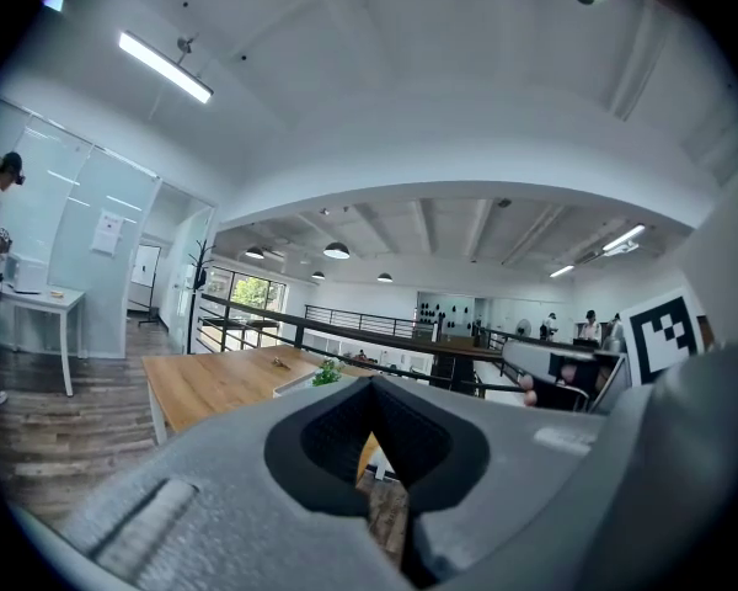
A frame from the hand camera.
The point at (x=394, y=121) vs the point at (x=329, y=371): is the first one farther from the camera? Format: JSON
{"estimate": true}

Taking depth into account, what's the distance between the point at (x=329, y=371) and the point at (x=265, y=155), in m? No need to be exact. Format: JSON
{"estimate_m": 3.5}

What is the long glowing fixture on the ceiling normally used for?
It is used to light up the room.

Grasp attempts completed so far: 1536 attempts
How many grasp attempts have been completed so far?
So far, 1536 grasp attempts have been completed.

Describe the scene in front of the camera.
The view is from an upper level of a bright, white-walled indoor space with wood-look flooring and dark railings. A wooden table stands beyond the grey and black gripper, with glass panels and a white table on the left. A few people are visible in the background and at the left edge.

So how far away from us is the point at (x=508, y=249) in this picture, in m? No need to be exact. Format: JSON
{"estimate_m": 5.0}

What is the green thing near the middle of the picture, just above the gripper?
A small leafy plant

